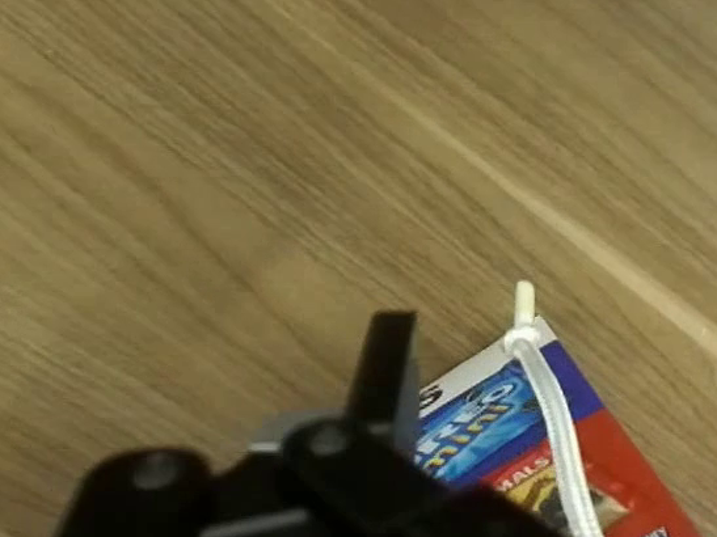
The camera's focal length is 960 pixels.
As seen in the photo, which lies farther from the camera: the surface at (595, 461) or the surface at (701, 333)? The surface at (701, 333) lies farther out.
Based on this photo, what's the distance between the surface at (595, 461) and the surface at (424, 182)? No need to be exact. Straight line: 17 centimeters.
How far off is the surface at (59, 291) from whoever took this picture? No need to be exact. 44 centimeters.
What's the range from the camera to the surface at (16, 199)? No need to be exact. Looks like 43 centimeters.
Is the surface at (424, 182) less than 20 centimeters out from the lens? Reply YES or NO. NO.
